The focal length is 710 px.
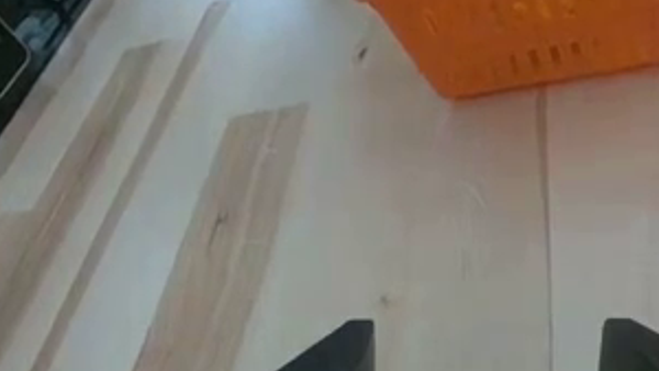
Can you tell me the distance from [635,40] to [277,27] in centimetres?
18.1

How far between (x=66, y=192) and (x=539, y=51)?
0.210m

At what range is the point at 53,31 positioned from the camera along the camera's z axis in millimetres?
443

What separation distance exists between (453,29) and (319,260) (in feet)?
0.288

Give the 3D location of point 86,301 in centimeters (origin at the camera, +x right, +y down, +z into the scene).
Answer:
(-8.7, 4.3, 27.0)

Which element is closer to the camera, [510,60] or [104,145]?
[510,60]

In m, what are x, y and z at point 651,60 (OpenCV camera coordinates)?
(0.108, -0.042, 0.229)

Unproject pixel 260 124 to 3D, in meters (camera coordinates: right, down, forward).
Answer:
(-0.027, -0.025, 0.303)

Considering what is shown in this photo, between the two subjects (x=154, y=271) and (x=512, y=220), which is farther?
(x=154, y=271)

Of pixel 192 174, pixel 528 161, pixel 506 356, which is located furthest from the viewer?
pixel 192 174

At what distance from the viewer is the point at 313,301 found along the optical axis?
22.6 centimetres

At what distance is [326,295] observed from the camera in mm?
225

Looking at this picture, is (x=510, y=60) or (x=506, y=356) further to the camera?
(x=510, y=60)

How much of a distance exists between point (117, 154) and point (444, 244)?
0.566ft

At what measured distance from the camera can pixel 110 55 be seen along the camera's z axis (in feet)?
1.313

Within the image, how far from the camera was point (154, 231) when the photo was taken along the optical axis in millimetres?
282

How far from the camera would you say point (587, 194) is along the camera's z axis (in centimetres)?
21.0

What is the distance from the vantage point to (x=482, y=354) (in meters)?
0.189

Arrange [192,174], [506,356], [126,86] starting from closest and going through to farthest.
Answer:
[506,356], [192,174], [126,86]

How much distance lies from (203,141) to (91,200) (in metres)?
0.053

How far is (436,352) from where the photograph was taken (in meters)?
0.195

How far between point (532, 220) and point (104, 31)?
0.978 feet

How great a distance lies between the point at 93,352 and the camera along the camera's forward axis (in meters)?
0.250
